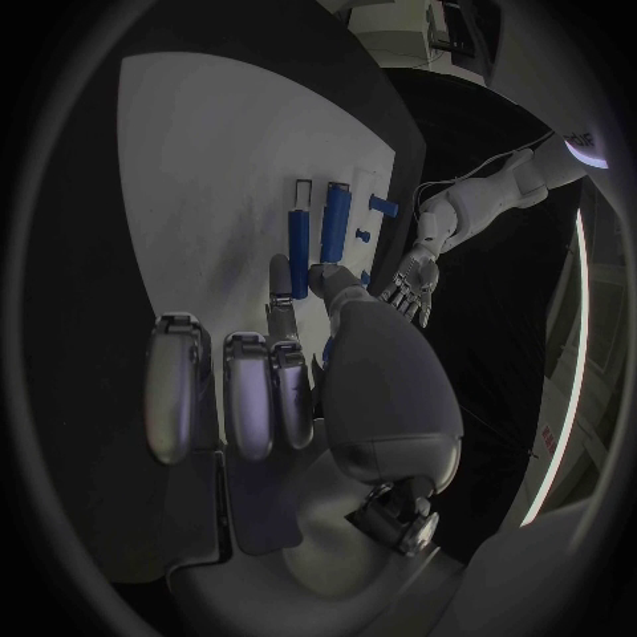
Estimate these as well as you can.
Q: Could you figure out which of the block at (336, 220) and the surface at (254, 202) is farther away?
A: the block at (336, 220)
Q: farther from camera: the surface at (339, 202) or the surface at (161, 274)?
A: the surface at (339, 202)
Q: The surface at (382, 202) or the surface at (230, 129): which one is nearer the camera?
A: the surface at (230, 129)
